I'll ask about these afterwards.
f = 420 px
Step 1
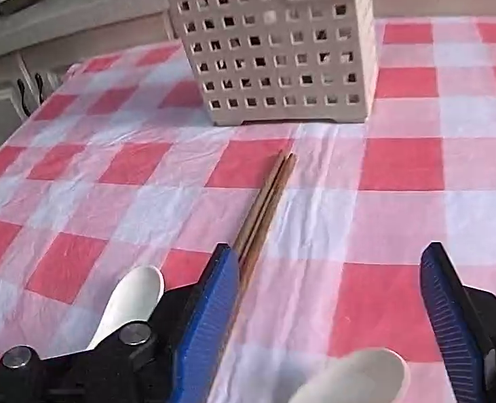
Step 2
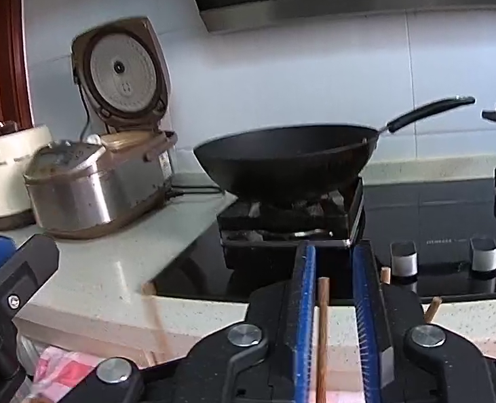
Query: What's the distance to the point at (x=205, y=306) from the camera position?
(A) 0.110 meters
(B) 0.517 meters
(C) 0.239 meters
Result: B
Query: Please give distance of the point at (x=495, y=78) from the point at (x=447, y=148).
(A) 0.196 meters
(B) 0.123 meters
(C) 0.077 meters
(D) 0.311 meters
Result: A
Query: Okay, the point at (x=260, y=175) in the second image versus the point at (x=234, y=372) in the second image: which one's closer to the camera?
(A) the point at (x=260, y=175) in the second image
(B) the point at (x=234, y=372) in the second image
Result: B
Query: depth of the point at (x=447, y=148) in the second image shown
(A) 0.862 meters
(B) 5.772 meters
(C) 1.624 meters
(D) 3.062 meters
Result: A
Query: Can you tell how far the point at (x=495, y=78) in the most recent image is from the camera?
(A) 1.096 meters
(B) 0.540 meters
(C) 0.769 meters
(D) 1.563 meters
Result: C
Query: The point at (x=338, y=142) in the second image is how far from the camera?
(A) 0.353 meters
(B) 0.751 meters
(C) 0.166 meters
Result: B
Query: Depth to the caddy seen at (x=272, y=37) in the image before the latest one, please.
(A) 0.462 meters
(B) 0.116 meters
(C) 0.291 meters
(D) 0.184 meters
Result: C
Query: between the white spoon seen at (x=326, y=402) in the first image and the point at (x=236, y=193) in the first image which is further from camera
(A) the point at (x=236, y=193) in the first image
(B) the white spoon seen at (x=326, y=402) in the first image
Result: A
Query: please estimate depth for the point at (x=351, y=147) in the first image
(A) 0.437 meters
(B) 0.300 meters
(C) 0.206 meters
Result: B
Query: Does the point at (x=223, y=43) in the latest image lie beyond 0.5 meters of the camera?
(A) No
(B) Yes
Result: B
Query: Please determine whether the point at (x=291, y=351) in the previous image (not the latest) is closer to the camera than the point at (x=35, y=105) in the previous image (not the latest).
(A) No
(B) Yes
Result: B
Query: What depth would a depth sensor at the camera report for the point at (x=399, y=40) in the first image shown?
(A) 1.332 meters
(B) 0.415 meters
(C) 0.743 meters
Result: B
